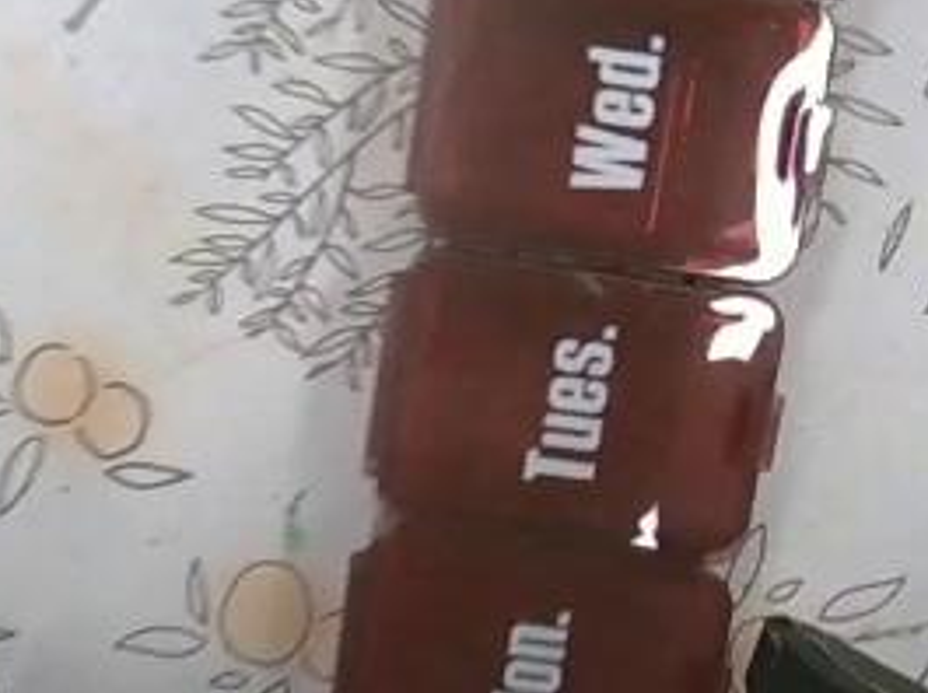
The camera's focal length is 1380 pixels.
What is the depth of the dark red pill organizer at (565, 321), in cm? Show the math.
Actual size ≈ 3.9 cm
Edges: (392, 296), (780, 352)
Size in the image = √((780 - 392)² + (352 - 296)²) = 392 px
Depth = focal length × actual size / size in the image = 1380 × 3.9 / 392 = 13.7 cm
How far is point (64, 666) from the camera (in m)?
0.165
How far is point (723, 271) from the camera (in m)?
0.136
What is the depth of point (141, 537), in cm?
16.3
